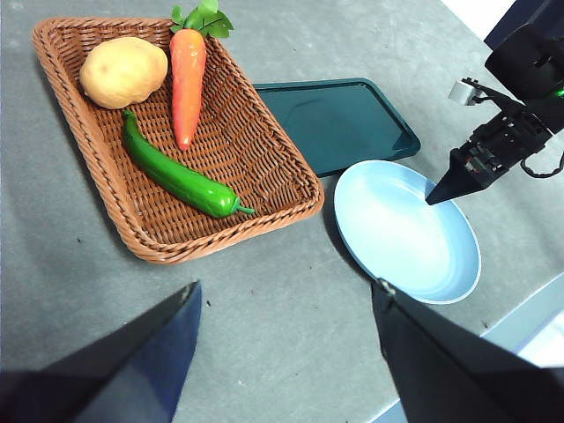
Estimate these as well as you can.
**Question:** what is distance between the dark-green pepper at (176, 176) and the dark tray at (345, 115)
I need it in millimetres.
**Answer:** approx. 306 mm

**Question:** Camera distance of the potato at (123, 70) in millimetres?
**Answer:** approx. 392 mm

**Question:** Calculate the distance from the plate at (397, 228) to the wicker basket at (304, 185). I need it in millimetres.
**Answer:** approx. 159 mm

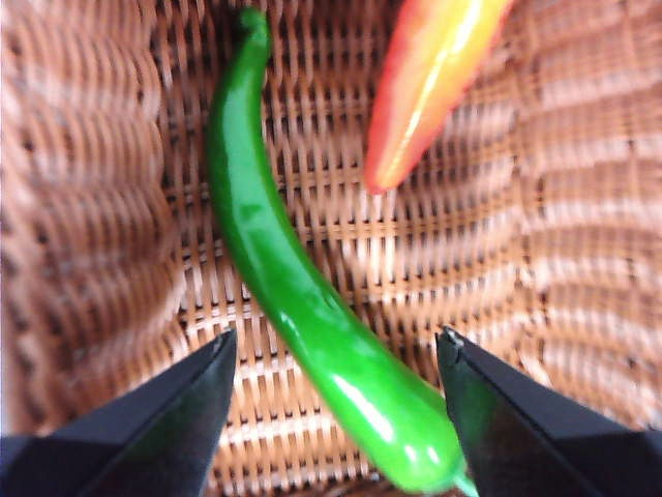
**Question:** what is distance between the glossy green pepper at (300, 300) and the basket at (93, 207)
I need it in millimetres.
**Answer:** approx. 63 mm

**Question:** Camera distance of the basket at (93, 207) in millimetres?
**Answer:** approx. 127 mm

**Question:** Calculate the distance from point (86, 264) to point (301, 474). I need it in millimetres.
**Answer:** approx. 112 mm

